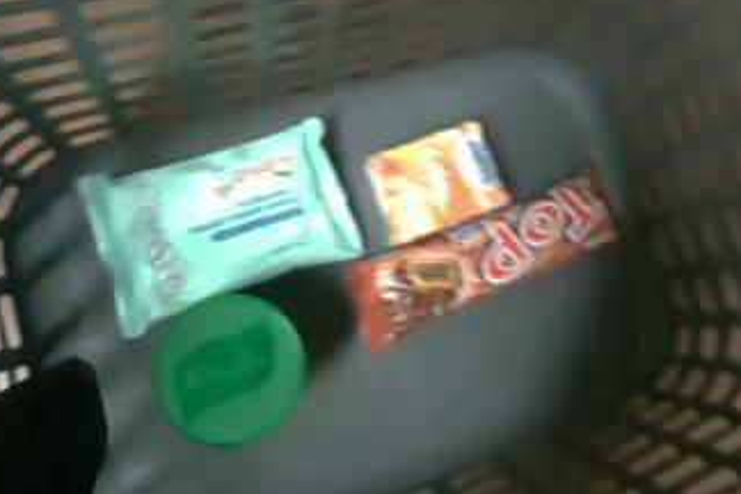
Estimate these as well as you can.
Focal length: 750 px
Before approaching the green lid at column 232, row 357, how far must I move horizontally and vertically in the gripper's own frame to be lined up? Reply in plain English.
To center the green lid at column 232, row 357 on the tool axis, the gripper moves 9.6 cm left and 15.8 cm down.
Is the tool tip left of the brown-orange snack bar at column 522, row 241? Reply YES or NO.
YES
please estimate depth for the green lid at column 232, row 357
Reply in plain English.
Depth: 32.8 cm.
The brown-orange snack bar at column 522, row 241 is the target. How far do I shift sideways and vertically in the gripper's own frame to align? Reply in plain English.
In the gripper's own frame, pointing the fingers straight at the brown-orange snack bar at column 522, row 241 calls for a shift of 4.4 cm right and 17.9 cm down.
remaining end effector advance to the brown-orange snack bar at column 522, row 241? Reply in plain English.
30.7 cm.
